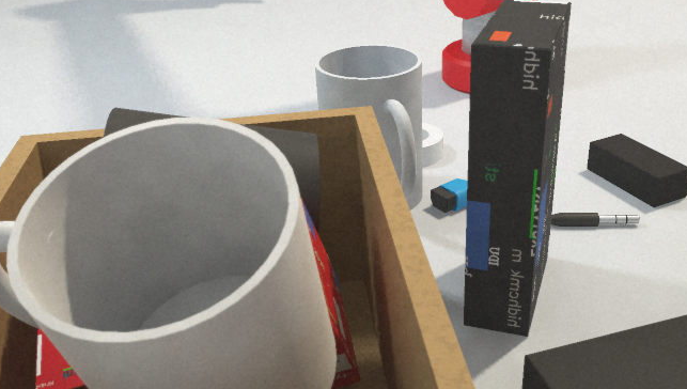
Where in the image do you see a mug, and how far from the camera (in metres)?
[170,261], 0.300 metres

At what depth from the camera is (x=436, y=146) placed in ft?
2.076

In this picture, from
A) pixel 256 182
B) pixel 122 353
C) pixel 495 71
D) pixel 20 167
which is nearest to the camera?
pixel 122 353

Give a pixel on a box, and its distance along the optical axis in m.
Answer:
(639, 170), 0.557 m

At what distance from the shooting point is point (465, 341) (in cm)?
43.3

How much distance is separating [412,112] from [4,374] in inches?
12.29

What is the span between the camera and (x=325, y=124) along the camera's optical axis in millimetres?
434

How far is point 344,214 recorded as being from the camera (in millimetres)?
464

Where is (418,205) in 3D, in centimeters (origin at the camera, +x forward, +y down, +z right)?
(57.7, 0.9, 5.8)

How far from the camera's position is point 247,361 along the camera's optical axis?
0.220m

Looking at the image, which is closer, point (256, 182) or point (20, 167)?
point (256, 182)

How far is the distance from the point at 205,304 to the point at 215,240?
29 mm

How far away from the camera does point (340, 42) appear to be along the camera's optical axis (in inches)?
37.73

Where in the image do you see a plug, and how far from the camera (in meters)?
[450,196], 0.557 meters

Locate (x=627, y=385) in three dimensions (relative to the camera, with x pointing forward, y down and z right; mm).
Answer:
(356, 93, 139)

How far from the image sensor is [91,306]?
0.270 metres

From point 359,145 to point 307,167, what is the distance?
67 mm

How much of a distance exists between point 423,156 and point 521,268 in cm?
23.2

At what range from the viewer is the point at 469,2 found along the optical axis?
737 mm
